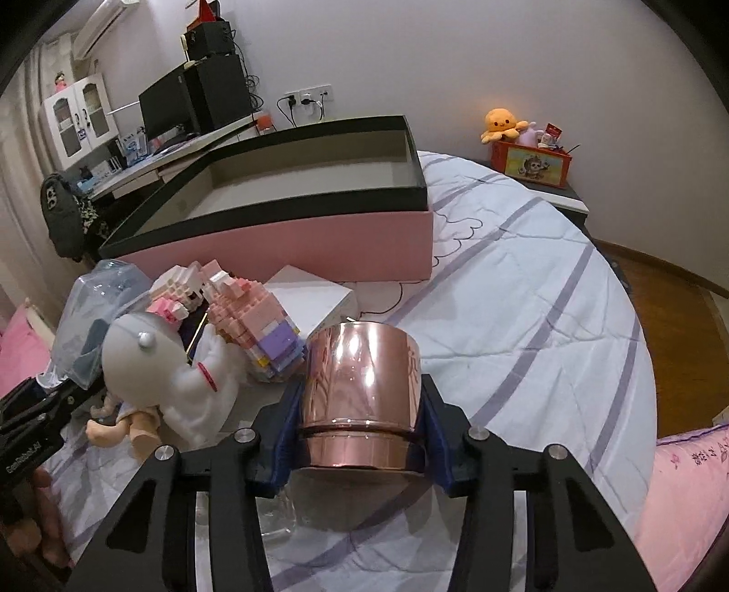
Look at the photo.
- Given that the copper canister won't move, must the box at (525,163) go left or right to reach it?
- Left.
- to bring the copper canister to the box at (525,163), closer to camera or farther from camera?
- Farther.
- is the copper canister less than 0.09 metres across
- Yes.
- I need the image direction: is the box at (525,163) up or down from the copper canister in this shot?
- Up.
